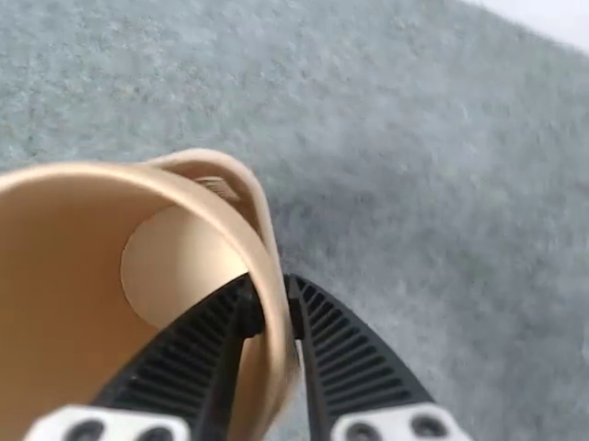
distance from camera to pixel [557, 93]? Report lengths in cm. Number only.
27.8
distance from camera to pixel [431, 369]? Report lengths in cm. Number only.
25.3
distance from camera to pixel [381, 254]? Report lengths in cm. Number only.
26.2
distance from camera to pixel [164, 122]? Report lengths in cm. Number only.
27.3
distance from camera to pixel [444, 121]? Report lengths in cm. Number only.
27.4
